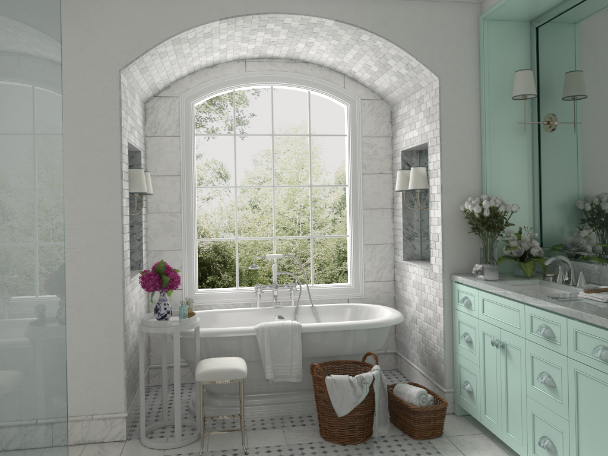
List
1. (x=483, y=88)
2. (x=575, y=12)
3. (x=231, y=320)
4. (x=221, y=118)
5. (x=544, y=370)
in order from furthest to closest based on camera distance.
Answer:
(x=221, y=118) → (x=231, y=320) → (x=483, y=88) → (x=575, y=12) → (x=544, y=370)

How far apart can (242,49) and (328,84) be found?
0.98 m

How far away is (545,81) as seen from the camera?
13.7 feet

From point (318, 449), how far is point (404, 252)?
7.06 feet

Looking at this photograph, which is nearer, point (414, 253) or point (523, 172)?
point (523, 172)

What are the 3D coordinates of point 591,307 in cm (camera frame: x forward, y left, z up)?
(284, -155, -55)

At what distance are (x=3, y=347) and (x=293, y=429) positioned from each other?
263cm

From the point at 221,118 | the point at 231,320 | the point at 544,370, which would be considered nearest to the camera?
the point at 544,370

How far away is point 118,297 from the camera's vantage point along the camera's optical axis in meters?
3.90

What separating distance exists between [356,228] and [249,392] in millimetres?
1968

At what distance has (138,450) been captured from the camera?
12.3ft

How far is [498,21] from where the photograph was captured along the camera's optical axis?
14.2 feet

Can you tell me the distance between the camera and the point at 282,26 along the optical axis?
438cm

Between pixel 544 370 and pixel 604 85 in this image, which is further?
pixel 604 85

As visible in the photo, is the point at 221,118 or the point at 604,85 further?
the point at 221,118

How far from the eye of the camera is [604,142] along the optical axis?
3.55 m

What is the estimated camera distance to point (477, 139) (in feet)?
14.2

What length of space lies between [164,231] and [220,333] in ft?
4.73

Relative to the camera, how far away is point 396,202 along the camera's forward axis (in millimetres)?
5397

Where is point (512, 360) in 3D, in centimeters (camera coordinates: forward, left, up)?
(342, -135, -100)

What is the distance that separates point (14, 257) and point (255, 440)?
249 cm

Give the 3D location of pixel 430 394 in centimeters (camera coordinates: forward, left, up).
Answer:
(413, -99, -148)

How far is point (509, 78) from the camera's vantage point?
4329 mm
